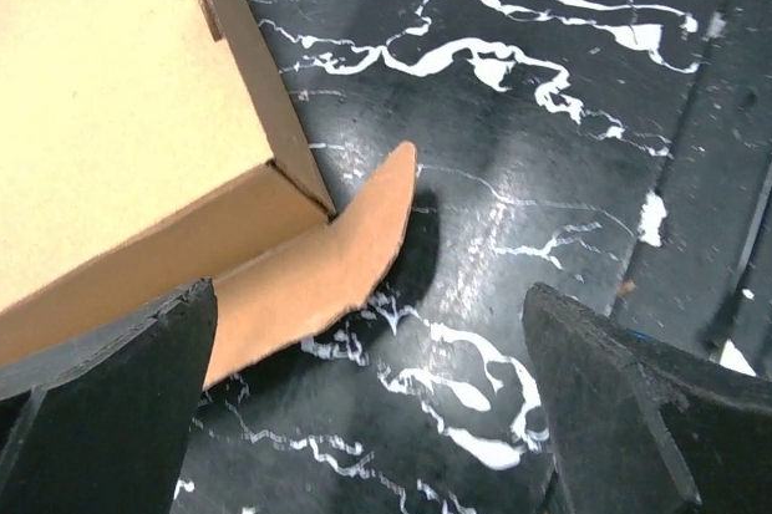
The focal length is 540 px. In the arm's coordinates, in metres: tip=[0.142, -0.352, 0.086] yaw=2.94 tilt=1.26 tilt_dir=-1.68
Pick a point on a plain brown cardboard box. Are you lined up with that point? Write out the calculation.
Plain brown cardboard box: at (89, 171)
Going straight down, the gripper lands at: (422, 335)
Error right in the picture ≈ -0.116 m
Error up in the picture ≈ 0.058 m
Picture right, in the arm's axes = (cos(yaw), sin(yaw)) = (cos(2.94), sin(2.94)) = (-0.980, 0.200)
Picture up, in the arm's axes = (-sin(yaw), cos(yaw)) = (-0.200, -0.980)
Move = error right × picture right + error up × picture up = -0.116 × (-0.980, 0.200) + 0.058 × (-0.200, -0.980) = (0.102, -0.080) m
New position = tip + move = (0.142, -0.352) + (0.102, -0.080) = (0.244, -0.432) m
Distance to move = √(0.102² + (-0.080)²) = 0.130 m
Lined up (within 0.02 m)? 0.130 ≥ 0.02, so no
